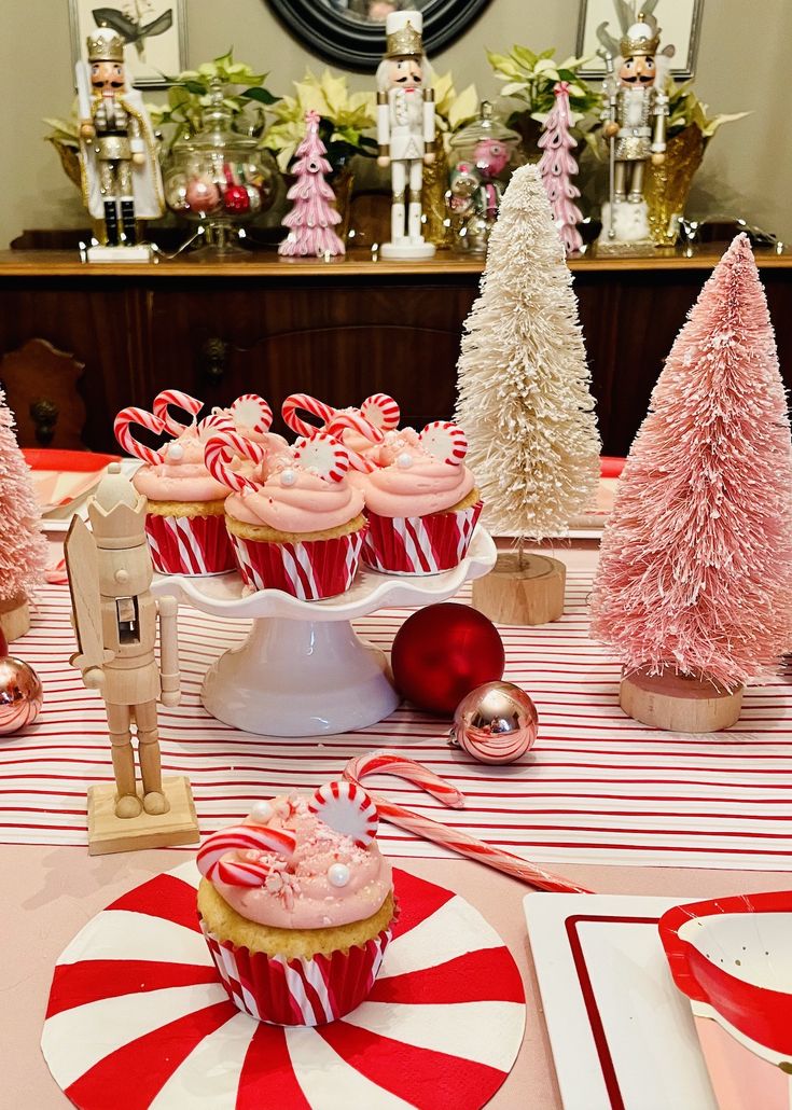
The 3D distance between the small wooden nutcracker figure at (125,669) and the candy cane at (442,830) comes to 14.6 cm.
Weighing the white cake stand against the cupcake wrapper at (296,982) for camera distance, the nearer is the cupcake wrapper.
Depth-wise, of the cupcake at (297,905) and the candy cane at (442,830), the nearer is the cupcake.
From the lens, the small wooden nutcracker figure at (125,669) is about 58.1 cm away.
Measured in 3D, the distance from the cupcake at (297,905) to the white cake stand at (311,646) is 22.8 cm.
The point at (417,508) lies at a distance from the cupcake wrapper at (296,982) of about 25.5 cm.
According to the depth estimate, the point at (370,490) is 69.7 cm from the camera.
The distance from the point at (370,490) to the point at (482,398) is 13.6 cm.
